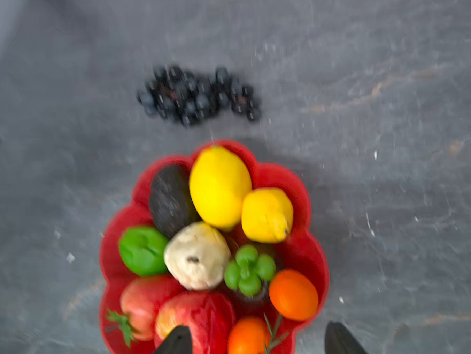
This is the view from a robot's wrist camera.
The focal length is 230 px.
Operator: Scanning this photo from top to bottom, which of the red apple at column 203, row 310 or the lemon at column 219, row 182 do you reach last?
(A) the red apple
(B) the lemon
Robot: A
Operator: Would a small rightward shift of the gripper, as seen by the wrist camera, take it away from or toward the lemon at column 219, row 182?
(A) away from
(B) toward
Robot: A
